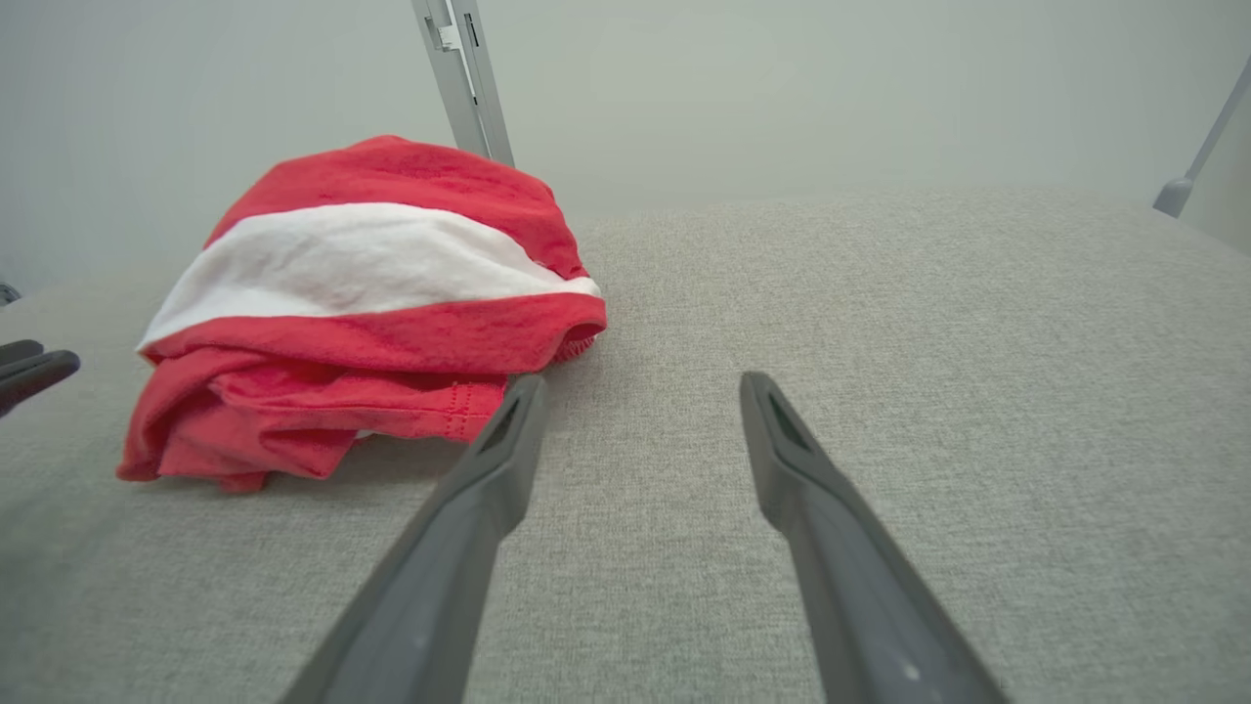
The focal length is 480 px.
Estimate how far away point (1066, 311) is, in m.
0.236
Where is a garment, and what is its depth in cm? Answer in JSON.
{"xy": [361, 293], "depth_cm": 16.4}
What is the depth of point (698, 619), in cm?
14.5
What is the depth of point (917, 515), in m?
0.164
